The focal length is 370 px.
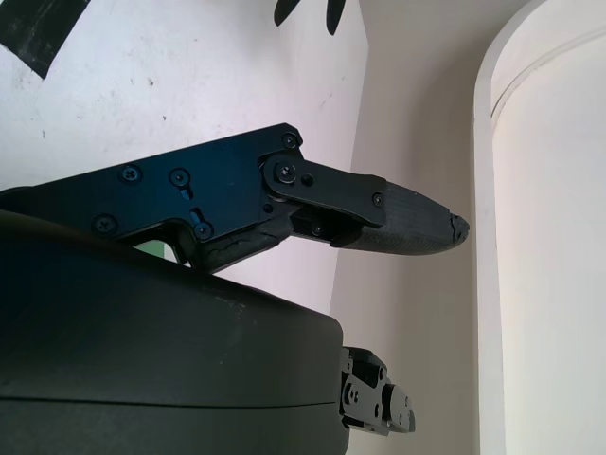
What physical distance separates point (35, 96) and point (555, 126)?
0.969m

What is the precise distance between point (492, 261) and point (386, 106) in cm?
43.4

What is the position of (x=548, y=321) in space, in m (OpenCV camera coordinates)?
(0.435, 0.170, 0.675)

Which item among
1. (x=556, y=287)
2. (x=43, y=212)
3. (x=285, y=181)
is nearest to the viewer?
(x=43, y=212)

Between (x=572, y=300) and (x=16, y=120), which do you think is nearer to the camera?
(x=16, y=120)

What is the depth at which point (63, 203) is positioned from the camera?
0.228ft

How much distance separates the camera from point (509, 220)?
30.59 inches

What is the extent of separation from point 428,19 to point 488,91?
0.925ft

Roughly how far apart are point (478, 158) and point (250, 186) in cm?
72.1

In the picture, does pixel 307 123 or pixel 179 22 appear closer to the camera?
pixel 179 22

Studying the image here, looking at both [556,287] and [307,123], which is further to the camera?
[556,287]

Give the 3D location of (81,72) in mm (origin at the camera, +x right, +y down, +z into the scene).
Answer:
(-135, -92, 217)

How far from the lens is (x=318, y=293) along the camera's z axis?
634 mm

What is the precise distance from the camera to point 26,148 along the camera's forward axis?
190mm

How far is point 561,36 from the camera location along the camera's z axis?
896mm

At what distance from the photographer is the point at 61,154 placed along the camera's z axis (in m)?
0.207

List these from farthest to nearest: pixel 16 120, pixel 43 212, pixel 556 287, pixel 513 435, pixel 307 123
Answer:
pixel 556 287 → pixel 513 435 → pixel 307 123 → pixel 16 120 → pixel 43 212

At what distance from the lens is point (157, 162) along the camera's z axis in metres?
0.078

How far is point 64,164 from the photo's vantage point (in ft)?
0.688

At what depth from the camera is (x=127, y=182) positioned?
7.5cm

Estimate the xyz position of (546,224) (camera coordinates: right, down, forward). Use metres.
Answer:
(0.479, -0.009, 0.750)

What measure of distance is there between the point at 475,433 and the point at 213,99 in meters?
0.588

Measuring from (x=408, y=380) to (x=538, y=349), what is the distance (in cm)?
24.4
